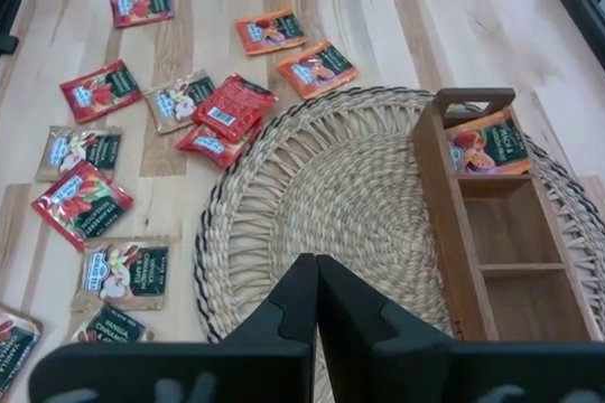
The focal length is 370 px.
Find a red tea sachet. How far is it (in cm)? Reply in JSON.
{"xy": [103, 91], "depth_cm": 40.3}
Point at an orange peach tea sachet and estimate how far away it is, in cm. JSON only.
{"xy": [317, 71], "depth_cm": 42.3}
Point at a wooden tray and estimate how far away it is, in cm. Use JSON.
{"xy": [511, 287], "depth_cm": 30.1}
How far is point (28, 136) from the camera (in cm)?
38.0
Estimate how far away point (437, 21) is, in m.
0.466
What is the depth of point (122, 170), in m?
0.363
